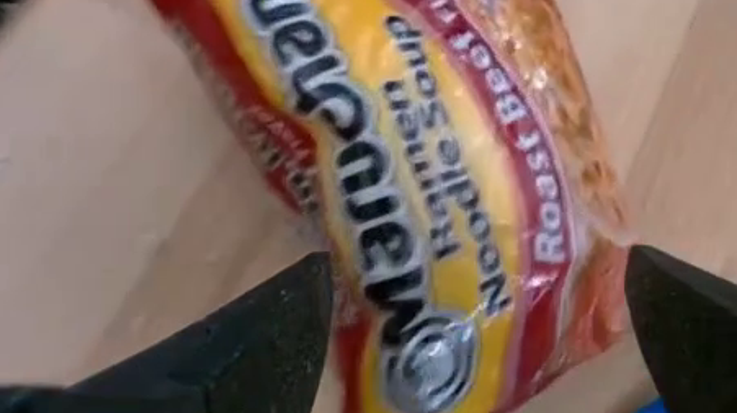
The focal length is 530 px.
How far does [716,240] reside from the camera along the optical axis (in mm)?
172

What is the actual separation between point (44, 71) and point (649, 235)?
0.194 m

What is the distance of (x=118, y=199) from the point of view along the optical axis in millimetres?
156

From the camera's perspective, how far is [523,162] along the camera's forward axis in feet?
0.389

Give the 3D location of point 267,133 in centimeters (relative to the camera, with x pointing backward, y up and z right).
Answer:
(-11.2, 1.5, -2.1)

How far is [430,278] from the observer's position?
0.345 feet

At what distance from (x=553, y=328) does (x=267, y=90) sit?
0.270 ft

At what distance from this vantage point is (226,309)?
85 mm

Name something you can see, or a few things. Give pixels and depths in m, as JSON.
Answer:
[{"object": "packet", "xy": [428, 193], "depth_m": 0.107}]

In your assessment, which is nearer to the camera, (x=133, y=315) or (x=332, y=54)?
(x=332, y=54)

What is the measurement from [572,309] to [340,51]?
80 mm

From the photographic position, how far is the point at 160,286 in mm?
154

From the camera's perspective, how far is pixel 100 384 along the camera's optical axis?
0.064 meters

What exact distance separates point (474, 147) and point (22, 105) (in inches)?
5.05

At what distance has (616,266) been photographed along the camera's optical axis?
13.2 cm

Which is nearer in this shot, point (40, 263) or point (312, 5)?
point (312, 5)

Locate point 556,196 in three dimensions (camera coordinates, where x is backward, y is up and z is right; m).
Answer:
(-0.121, 0.002, 0.044)

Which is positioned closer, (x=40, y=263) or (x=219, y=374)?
(x=219, y=374)
